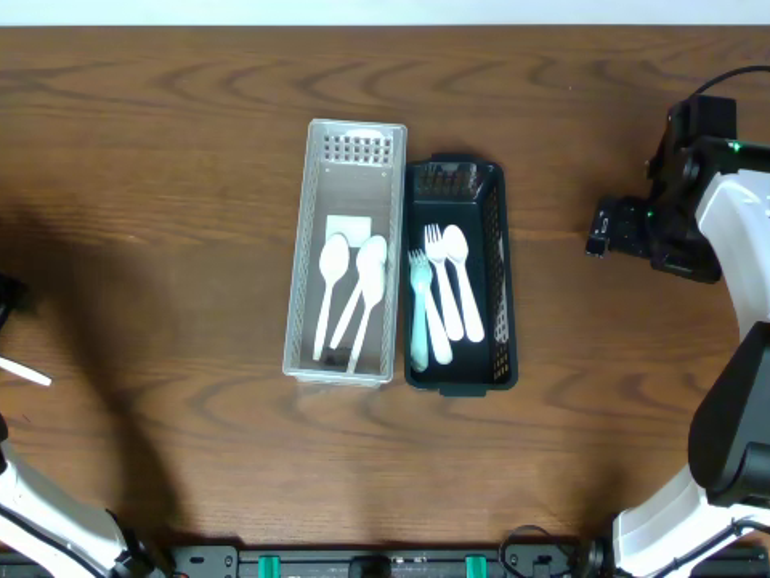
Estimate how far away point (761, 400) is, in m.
0.457
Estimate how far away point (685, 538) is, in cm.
58.0
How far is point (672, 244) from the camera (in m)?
0.734
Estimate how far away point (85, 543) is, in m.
0.635
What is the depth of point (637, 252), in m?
0.779
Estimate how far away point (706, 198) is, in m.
0.599
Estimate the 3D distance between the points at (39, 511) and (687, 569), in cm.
54.7
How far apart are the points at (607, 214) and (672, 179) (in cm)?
17.9
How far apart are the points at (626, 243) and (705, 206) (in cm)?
18.5
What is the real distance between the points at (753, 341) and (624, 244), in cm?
33.5
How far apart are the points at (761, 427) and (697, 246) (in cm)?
35.8
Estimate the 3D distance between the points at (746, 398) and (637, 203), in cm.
37.8
